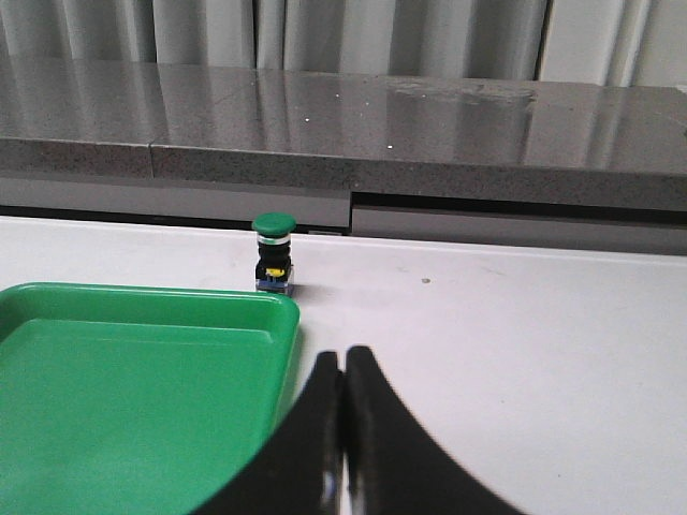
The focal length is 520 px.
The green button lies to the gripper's left.
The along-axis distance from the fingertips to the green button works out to 33.9 cm.
